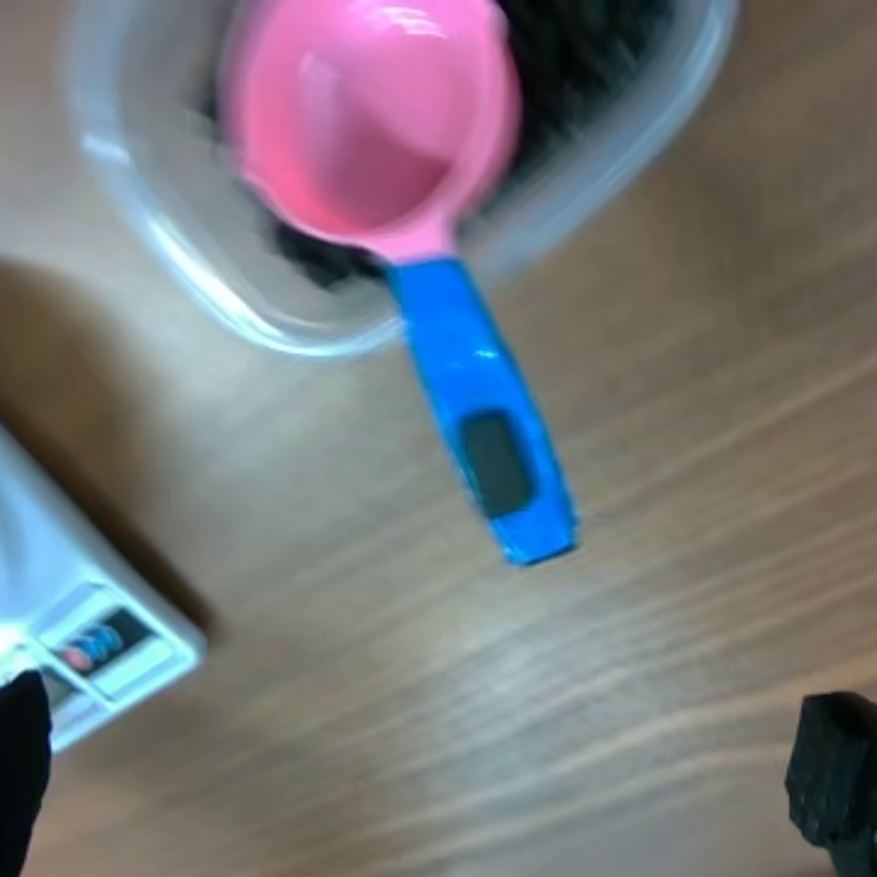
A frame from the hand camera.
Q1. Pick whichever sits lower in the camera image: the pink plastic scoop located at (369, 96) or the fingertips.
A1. the fingertips

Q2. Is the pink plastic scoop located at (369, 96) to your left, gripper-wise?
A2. yes

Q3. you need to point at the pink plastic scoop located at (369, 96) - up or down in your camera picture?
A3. up

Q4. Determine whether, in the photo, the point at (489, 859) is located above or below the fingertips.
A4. below

